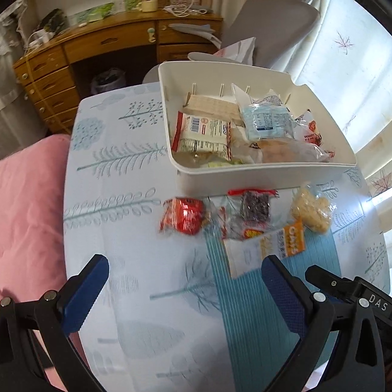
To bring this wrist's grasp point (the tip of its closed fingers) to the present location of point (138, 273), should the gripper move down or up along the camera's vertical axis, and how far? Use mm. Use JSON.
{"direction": "down", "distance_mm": 58}

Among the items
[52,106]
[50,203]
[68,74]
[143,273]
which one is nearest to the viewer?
[143,273]

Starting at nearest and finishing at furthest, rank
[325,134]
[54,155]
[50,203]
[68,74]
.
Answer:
[325,134] < [50,203] < [54,155] < [68,74]

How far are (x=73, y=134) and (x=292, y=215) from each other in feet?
1.40

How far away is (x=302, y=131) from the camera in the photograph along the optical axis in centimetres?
25.7

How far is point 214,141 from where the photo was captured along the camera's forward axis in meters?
0.25

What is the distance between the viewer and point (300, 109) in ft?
1.14

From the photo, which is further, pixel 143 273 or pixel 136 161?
pixel 136 161

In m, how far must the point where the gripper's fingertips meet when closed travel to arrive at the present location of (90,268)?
0.07

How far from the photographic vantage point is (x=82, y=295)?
0.228ft

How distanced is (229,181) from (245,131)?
0.464 feet

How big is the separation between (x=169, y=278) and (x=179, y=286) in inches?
0.69

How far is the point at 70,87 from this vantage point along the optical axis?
0.77 metres

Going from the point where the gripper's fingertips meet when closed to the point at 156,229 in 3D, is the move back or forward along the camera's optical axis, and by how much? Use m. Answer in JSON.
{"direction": "forward", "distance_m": 0.113}

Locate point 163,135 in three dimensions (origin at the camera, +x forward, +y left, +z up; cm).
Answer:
(30.8, 5.6, 10.5)

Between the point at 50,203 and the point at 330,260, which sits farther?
the point at 50,203

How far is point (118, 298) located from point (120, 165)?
0.650 ft

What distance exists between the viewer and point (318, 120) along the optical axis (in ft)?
1.00

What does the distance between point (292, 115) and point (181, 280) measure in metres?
0.42

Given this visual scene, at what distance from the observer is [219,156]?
0.27 metres

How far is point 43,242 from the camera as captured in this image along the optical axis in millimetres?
326

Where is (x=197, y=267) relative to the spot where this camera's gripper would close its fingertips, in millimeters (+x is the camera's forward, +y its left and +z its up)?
(98, -11, -51)

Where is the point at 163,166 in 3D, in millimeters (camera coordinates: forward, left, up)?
(281, 50, 45)

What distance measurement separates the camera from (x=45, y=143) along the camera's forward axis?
421 millimetres

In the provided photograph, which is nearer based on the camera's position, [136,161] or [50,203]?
[136,161]

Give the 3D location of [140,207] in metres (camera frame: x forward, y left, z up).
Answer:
(0.252, 0.076, -0.016)

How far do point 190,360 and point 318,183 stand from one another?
0.36 meters
